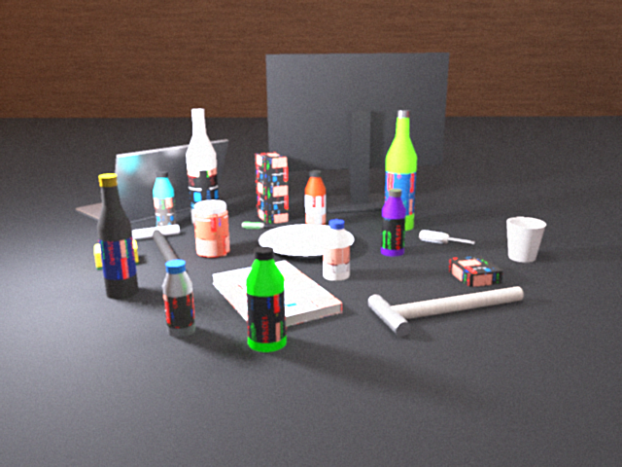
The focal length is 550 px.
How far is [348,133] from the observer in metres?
1.60

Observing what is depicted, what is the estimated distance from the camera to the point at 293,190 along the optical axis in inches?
73.07

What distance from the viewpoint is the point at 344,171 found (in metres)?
2.13

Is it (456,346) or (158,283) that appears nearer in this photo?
(456,346)

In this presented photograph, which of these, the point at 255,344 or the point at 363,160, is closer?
the point at 255,344

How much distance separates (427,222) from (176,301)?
2.697 ft

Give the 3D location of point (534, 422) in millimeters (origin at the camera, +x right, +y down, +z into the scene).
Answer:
(278, 235, 686)

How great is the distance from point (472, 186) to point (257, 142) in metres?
1.31

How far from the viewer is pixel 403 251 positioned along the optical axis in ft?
4.13

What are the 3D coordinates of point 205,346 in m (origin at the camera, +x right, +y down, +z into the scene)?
(-0.167, 0.179, 0.871)

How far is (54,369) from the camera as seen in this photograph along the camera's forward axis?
0.81m

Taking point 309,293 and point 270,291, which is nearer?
point 270,291

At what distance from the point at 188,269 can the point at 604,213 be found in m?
1.16

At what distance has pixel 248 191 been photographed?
1.85 metres

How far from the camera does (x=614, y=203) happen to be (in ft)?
5.43

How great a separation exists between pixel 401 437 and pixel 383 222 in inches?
25.19

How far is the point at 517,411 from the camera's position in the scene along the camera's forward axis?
2.324ft
